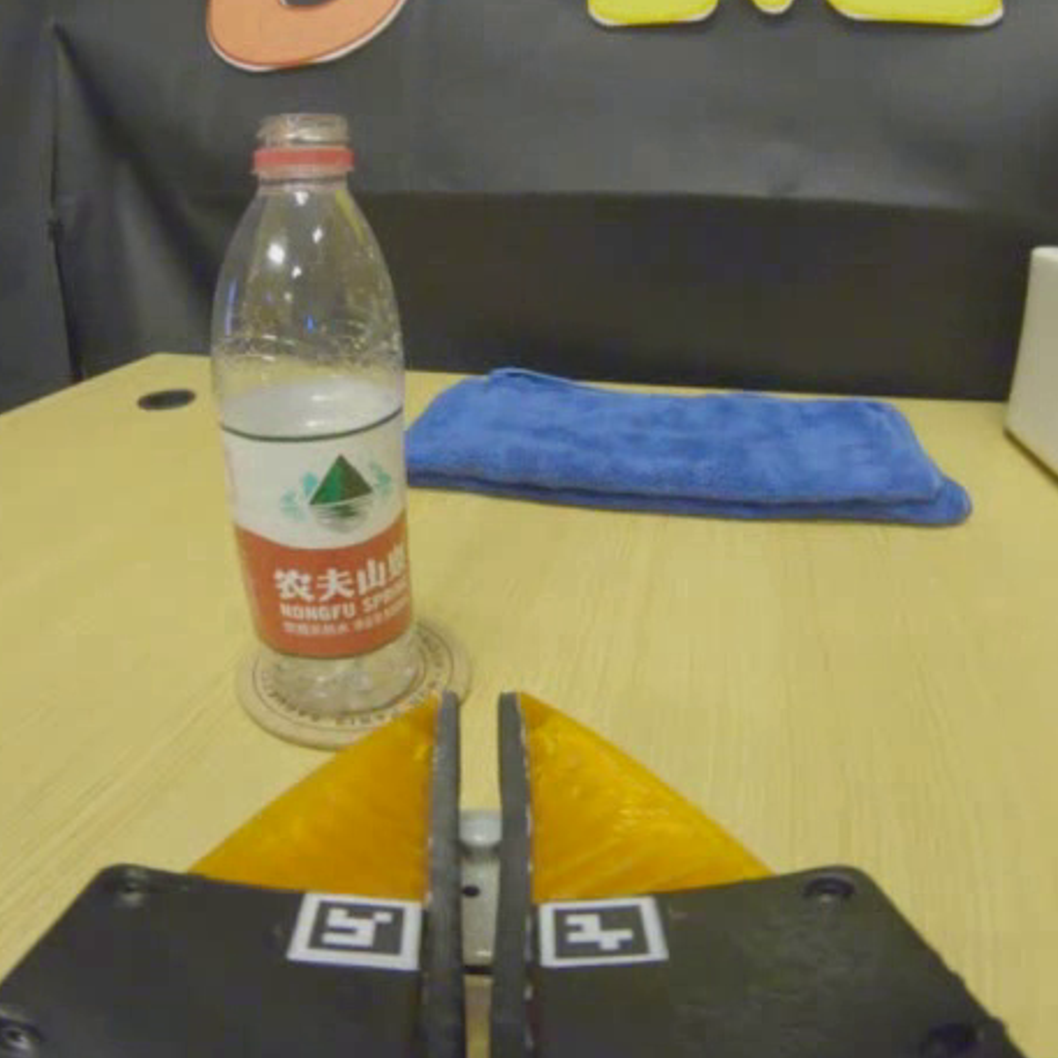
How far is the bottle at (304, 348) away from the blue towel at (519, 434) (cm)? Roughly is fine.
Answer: 29
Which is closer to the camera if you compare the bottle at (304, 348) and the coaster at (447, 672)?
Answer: bottle
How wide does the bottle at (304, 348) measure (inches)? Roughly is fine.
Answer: 2
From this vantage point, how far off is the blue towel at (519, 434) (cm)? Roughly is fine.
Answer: 49
